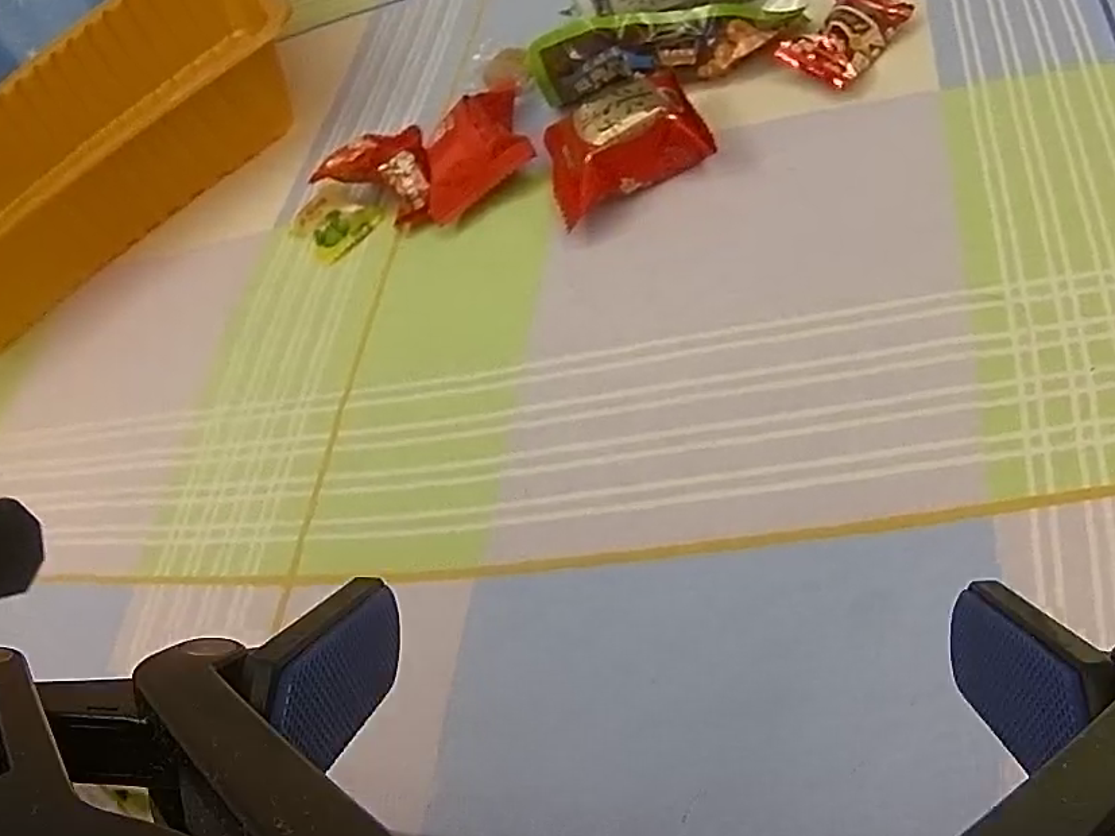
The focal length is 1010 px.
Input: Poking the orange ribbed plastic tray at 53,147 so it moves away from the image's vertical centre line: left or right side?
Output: right
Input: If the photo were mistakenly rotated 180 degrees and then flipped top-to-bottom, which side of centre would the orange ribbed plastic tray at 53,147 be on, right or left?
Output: right
